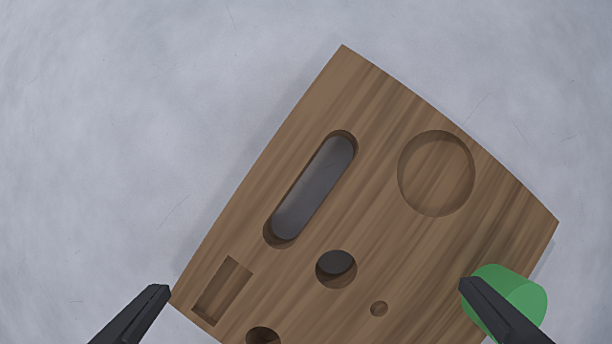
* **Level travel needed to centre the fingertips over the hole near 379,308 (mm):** 50
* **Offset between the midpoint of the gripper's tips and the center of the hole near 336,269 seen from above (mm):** 16
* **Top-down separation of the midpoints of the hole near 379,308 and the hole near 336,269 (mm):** 34
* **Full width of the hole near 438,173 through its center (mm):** 46
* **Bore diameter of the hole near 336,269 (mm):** 22
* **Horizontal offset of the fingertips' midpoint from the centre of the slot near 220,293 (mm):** 62
